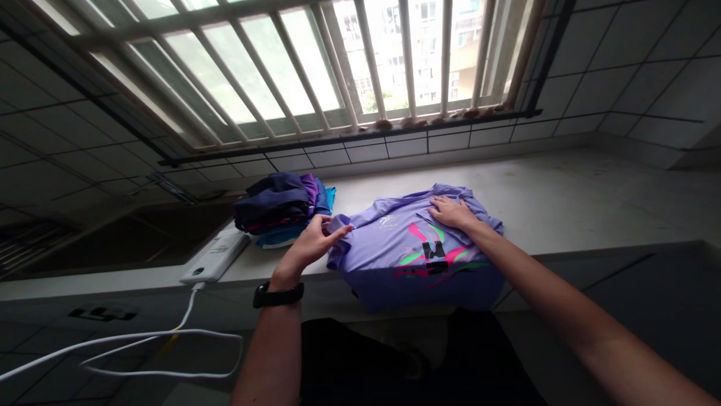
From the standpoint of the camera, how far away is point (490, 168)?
57.2 cm

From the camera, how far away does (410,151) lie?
68.1 cm

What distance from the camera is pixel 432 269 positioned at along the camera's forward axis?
0.34 metres

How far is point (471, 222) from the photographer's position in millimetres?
341

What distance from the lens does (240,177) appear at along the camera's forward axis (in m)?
0.85

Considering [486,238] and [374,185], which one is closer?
[486,238]

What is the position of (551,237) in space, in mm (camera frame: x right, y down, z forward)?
(380, 92, 311)

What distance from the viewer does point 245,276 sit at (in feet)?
1.36

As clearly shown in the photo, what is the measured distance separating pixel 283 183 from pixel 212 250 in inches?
10.41

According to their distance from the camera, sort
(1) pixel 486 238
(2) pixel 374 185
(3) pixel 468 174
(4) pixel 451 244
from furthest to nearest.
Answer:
(2) pixel 374 185 → (3) pixel 468 174 → (4) pixel 451 244 → (1) pixel 486 238

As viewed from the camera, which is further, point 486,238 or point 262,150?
point 262,150

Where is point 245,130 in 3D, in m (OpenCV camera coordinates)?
(-0.399, -0.341, 0.749)

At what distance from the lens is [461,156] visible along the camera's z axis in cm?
67.5

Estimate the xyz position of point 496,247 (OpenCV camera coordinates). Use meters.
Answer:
(0.225, 0.098, 0.273)

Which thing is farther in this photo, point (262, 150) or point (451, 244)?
point (262, 150)

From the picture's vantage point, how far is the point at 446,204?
0.42 meters

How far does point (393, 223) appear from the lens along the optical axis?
0.45 meters

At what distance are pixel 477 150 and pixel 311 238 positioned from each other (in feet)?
2.27

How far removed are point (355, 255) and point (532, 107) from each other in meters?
0.78

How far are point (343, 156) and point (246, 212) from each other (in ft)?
1.38

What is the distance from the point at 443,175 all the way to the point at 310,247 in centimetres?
53.1

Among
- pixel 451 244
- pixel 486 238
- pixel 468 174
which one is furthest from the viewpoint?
pixel 468 174

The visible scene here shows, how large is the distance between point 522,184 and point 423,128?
38.8 cm
